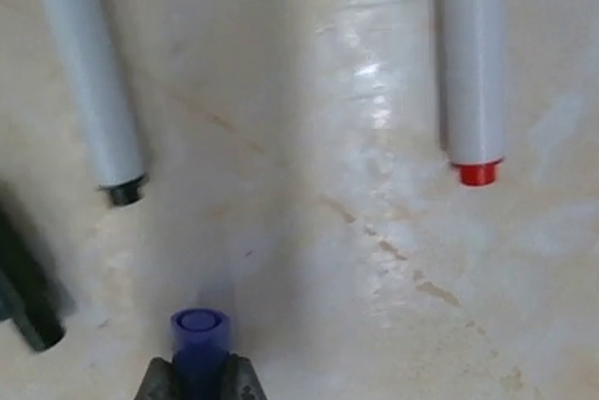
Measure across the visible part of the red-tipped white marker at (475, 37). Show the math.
True size ≈ 1.0 cm
Endpoints: (440, 39), (502, 37)
Apparent size = sqrt((502 - 440)^2 + (39 - 37)^2) = 62 px
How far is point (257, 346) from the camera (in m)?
0.154
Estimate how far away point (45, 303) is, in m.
0.143
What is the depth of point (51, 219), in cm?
14.2
